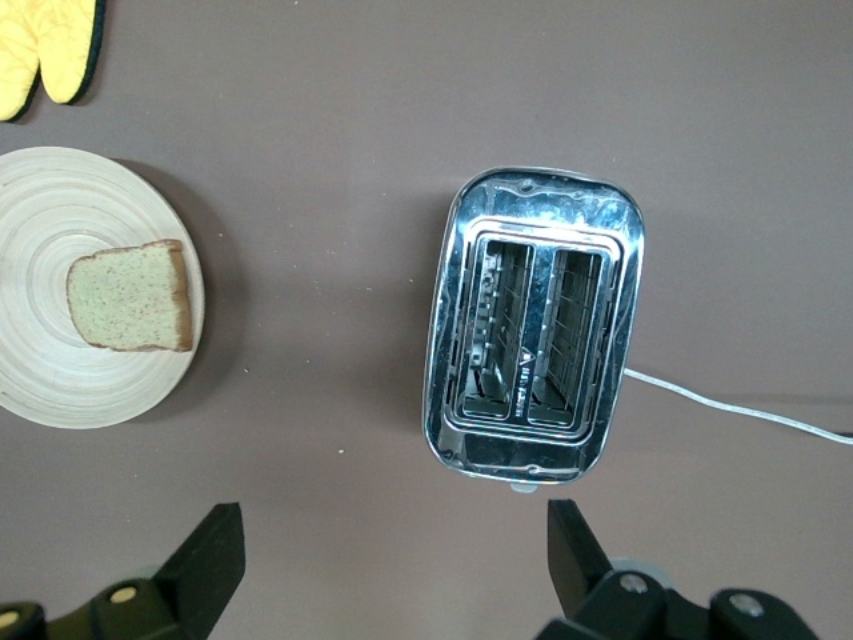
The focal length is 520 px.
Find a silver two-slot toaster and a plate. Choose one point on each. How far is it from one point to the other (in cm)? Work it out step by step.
Silver two-slot toaster: at (537, 280), depth ≈ 39.1 cm
Plate: at (72, 203), depth ≈ 55.3 cm
Offset in the image plane ≈ 47.9 cm
Depth offset = 55.3 − 39.1 = 16.2 cm
Total distance = √(offset in the image plane² + depth offset²) = √(47.9² + 16.2²) = 50.6 cm
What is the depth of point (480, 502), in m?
0.614
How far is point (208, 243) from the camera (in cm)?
57.8
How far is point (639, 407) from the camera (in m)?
0.589
